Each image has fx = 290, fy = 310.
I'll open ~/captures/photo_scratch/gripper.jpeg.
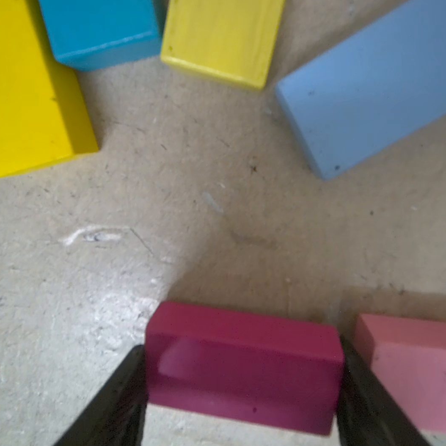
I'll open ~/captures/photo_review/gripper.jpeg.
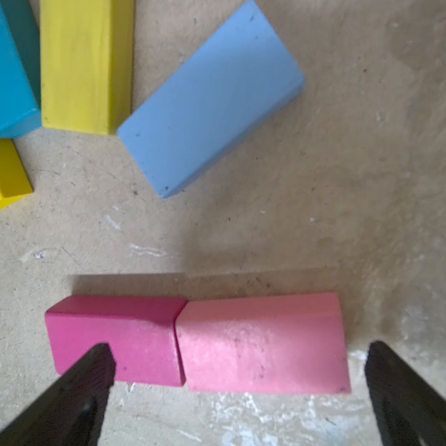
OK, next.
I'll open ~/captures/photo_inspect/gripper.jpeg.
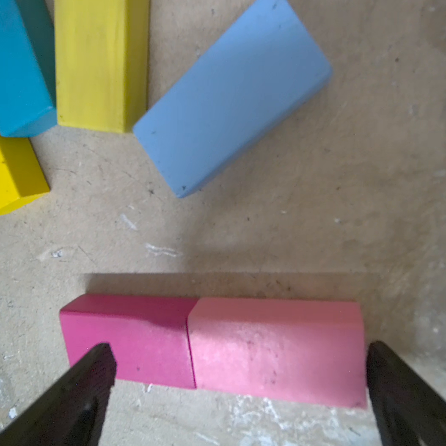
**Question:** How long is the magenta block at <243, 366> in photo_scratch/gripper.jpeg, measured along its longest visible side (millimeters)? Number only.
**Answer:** 59

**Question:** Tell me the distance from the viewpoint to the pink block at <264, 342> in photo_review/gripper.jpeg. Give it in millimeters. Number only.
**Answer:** 100

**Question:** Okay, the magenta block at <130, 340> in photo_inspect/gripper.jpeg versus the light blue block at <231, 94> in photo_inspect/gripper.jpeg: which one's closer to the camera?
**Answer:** light blue block

